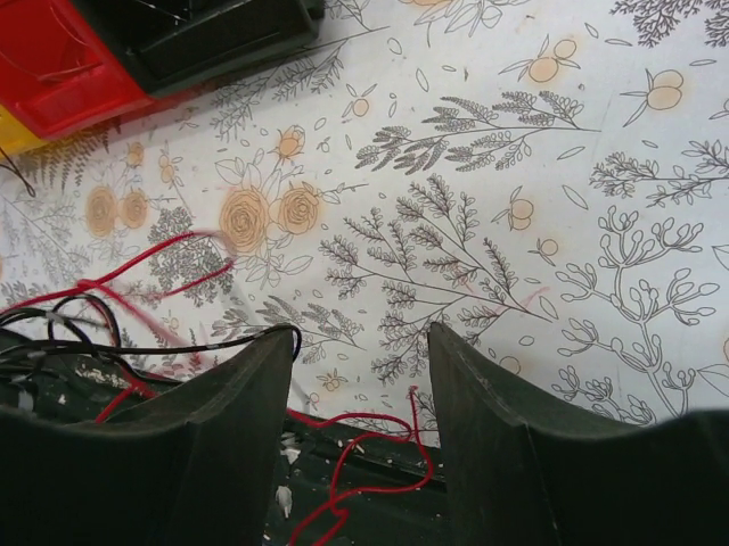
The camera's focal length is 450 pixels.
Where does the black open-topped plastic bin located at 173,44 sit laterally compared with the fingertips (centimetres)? Best guess: 10.2 centimetres to the left.
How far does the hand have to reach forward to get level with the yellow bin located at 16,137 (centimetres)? 20.6 centimetres ahead.
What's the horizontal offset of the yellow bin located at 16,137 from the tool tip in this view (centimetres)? It's 25.6 centimetres to the left.
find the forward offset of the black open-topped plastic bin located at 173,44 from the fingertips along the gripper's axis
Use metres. Around 0.166 metres to go.
